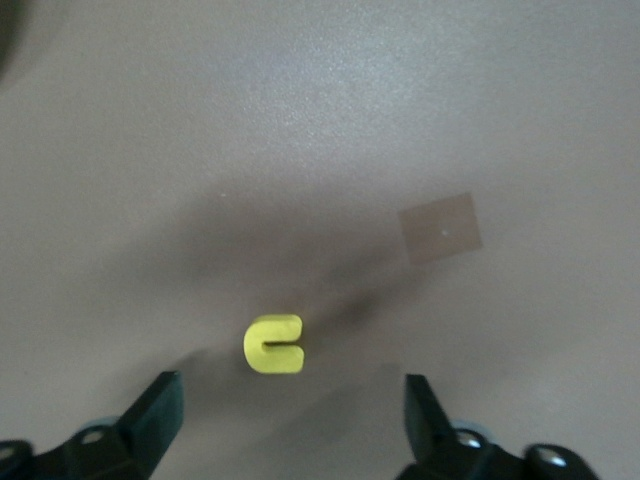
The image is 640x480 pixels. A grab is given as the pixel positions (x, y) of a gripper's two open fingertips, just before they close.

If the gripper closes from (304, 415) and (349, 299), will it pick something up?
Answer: No

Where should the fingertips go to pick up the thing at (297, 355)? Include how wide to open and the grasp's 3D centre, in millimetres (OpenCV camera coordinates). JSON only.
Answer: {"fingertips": [[223, 342], [329, 341]], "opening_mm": 46, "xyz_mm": [-20, 43, 166]}

